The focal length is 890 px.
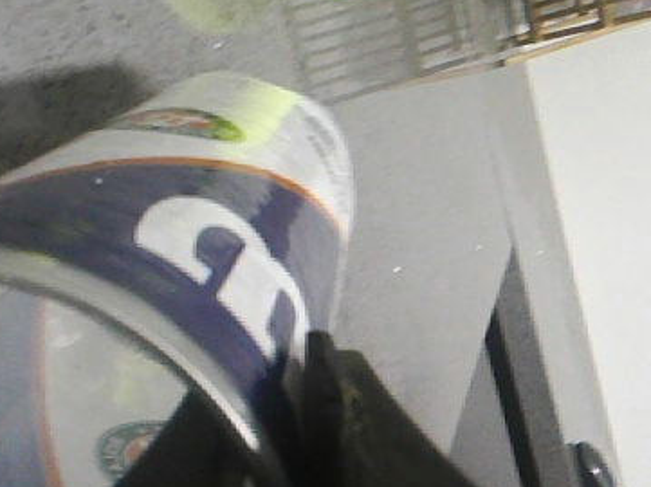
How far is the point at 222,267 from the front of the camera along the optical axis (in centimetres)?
11.2

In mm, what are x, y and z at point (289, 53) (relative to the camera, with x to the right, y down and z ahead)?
(-17, -90, 416)

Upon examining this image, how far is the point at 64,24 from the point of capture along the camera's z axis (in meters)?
0.242

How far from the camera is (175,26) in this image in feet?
1.009

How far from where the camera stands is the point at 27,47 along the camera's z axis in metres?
0.226

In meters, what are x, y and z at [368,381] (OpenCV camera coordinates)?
(0.005, 0.016, 0.104)

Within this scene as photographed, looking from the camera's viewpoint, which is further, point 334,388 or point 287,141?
point 287,141

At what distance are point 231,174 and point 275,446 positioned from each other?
0.059 meters

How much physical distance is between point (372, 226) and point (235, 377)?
1.363 feet

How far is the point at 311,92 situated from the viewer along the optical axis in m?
0.439

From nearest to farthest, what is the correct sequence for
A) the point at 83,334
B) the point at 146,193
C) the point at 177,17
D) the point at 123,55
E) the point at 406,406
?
the point at 146,193 → the point at 83,334 → the point at 123,55 → the point at 177,17 → the point at 406,406

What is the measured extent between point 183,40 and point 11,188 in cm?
20.8

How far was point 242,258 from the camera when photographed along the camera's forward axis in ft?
0.393

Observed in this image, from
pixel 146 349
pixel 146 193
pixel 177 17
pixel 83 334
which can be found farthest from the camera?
pixel 177 17

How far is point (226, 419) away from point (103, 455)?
0.078 meters

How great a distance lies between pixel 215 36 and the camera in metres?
0.337

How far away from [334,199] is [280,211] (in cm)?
4.8

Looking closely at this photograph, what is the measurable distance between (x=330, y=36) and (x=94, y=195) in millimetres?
389

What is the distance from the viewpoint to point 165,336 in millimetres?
92

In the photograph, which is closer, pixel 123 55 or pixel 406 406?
pixel 123 55

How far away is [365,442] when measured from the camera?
0.288 feet

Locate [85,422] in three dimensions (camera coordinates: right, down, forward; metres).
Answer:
(-0.044, 0.033, 0.163)

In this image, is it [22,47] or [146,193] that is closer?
[146,193]
